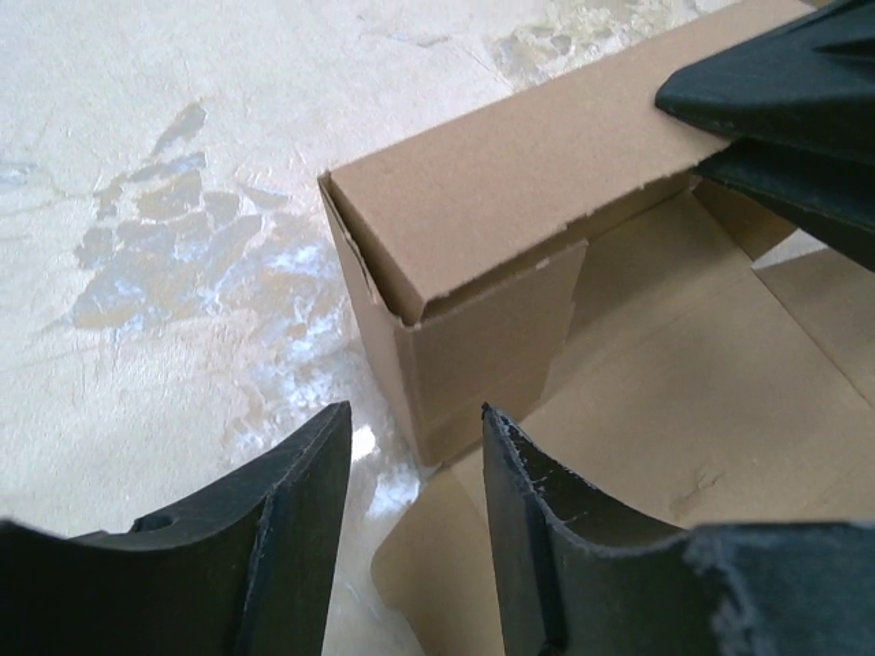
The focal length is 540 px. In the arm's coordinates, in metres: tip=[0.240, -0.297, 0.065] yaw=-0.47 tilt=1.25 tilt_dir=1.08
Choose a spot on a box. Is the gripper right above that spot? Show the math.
Box: pixel (462, 224)
Spot straight below the gripper: (415, 427)
Error right in the picture ~ 0.009 m
Error up in the picture ~ 0.036 m
Picture right, in the arm's axes = (cos(yaw), sin(yaw)) = (cos(-0.47), sin(-0.47)) = (0.892, -0.453)
Picture up, in the arm's axes = (-sin(yaw), cos(yaw)) = (0.453, 0.892)
Move = error right * picture right + error up * picture up = 0.009 * (0.892, -0.453) + 0.036 * (0.453, 0.892) = (0.024, 0.028) m
Goal = tip + move = (0.240, -0.297) + (0.024, 0.028) = (0.264, -0.269) m
Length of the move = sqrt(0.024**2 + 0.028**2) = 0.037 m
Lined up (within 0.02 m)? 0.037 >= 0.02, so no
